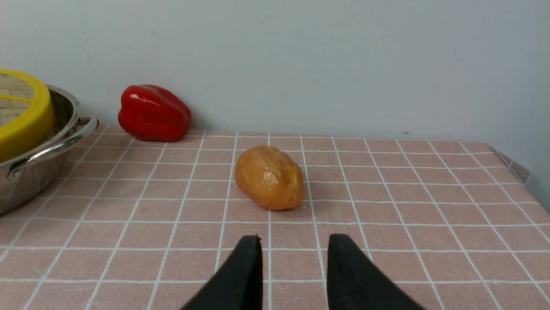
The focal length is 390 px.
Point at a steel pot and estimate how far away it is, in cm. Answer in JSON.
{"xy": [31, 170], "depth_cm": 38.6}
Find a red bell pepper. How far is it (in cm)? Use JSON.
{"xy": [153, 113], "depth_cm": 52.7}
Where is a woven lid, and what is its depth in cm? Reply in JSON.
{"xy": [16, 89], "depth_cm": 44.0}
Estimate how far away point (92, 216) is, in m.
0.41
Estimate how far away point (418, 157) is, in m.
0.55
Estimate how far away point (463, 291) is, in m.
0.34
